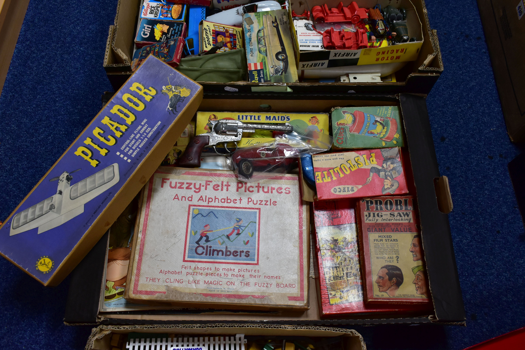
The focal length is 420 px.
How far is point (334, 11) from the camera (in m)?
0.721
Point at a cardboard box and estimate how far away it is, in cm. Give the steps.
Location: (427, 209)
Edge pixels: (67, 303), (449, 193)
Apparent size = √((449 - 67)² + (303 - 193)²) = 398 px
True size ≈ 56.8 cm
Distance from the camera = focal length · true size / apparent size = 420 · 56.8 / 398 = 59.9 cm
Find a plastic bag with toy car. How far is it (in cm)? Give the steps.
Location: (277, 155)
Edge pixels: (235, 169), (331, 137)
Apparent size = √((331 - 235)² + (169 - 137)²) = 101 px
True size ≈ 16.2 cm
Distance from the camera = focal length · true size / apparent size = 420 · 16.2 / 101 = 67.4 cm
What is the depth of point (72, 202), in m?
0.552
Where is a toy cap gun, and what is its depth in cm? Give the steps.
Location: (223, 137)
Edge pixels: (179, 159), (288, 123)
Apparent size = √((288 - 179)² + (159 - 123)²) = 115 px
True size ≈ 18.2 cm
Distance from the camera = focal length · true size / apparent size = 420 · 18.2 / 115 = 66.5 cm
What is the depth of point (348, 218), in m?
0.652
